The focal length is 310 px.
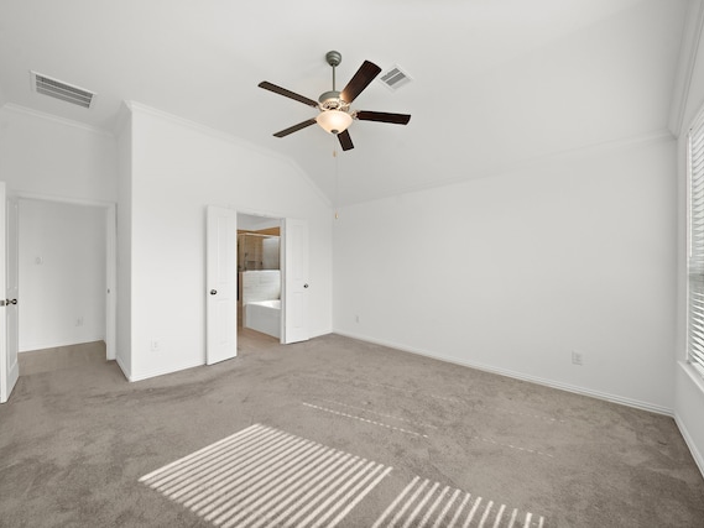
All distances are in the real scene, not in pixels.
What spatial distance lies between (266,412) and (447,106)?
3.43 metres

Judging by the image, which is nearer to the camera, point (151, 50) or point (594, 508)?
point (594, 508)

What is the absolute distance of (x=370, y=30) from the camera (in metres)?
2.35

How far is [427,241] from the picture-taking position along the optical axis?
4458 mm

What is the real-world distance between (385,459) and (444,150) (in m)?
3.28

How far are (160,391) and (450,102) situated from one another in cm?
411

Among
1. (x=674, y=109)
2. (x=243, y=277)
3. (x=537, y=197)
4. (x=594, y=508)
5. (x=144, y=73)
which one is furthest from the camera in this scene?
(x=243, y=277)

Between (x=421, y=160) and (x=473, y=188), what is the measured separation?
0.75 metres

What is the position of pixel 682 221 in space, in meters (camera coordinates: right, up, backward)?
(2.60, 0.33, -2.46)

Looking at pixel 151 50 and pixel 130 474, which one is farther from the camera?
pixel 151 50

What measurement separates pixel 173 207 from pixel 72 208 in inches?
93.0

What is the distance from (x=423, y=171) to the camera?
13.8 feet

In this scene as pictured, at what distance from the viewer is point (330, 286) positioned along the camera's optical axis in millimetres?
5783

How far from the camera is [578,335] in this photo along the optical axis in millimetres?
3133

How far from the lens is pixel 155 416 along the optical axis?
8.50 ft

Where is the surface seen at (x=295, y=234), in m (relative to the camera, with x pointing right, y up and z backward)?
(-0.92, 0.49, -5.07)

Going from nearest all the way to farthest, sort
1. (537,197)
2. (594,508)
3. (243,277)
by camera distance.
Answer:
(594,508), (537,197), (243,277)

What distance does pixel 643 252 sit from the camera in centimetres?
278

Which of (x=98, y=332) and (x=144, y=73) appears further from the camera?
(x=98, y=332)

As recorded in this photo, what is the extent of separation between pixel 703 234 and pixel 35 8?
489cm

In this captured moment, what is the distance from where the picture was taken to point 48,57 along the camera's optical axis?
2.68 metres

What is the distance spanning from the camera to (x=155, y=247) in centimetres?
355

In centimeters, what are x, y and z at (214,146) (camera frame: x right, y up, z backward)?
(-178, 153, -407)
